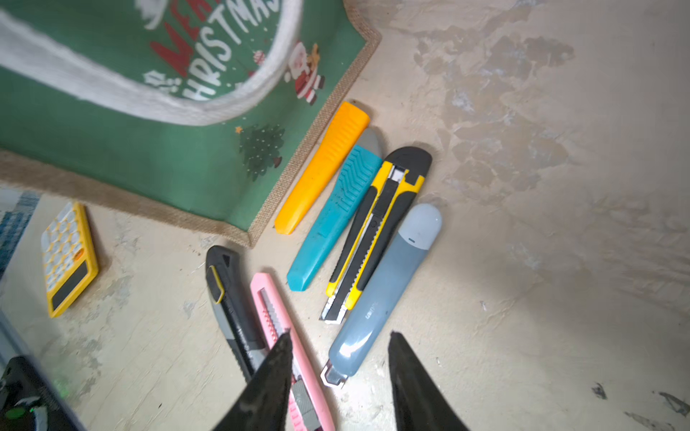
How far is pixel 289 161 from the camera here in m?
0.263

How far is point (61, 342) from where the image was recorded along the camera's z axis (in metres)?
0.325

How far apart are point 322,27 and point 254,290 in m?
0.244

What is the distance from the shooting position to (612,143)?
0.599 ft

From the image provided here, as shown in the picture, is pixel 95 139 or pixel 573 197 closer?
pixel 95 139

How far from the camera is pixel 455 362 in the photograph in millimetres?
192

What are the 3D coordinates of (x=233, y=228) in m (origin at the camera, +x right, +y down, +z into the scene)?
(-0.112, 0.015, 0.253)

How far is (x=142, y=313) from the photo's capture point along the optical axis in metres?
0.292

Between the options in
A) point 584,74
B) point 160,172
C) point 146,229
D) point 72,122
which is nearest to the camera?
point 72,122

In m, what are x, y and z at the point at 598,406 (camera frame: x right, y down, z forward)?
(0.173, 0.121, 0.163)

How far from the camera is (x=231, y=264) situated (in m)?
0.248

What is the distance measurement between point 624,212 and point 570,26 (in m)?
0.152

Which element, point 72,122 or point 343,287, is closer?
point 72,122

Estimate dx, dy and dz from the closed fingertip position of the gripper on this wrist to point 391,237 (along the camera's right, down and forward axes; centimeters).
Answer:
(4.4, -3.1, 11.8)

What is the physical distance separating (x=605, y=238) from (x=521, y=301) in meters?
0.071

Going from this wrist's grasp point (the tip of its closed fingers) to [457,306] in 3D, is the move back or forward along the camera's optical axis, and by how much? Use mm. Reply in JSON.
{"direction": "forward", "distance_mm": 102}

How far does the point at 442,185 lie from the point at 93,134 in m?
0.242

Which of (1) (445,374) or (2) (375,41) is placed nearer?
(1) (445,374)

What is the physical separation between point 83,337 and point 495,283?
0.484 metres

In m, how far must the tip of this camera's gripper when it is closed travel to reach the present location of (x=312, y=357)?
0.154

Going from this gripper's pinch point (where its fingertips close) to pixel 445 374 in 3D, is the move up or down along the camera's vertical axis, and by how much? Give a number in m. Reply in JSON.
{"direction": "down", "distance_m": 0.069}

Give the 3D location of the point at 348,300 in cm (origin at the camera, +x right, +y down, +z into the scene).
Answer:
(0.7, 7.1, 21.2)

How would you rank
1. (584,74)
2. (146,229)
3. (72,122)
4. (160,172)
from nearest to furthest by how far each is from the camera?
(72,122)
(160,172)
(584,74)
(146,229)

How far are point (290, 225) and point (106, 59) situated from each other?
164mm

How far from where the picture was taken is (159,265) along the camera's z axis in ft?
0.980

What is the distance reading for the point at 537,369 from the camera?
0.175 metres

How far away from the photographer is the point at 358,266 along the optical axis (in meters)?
0.211
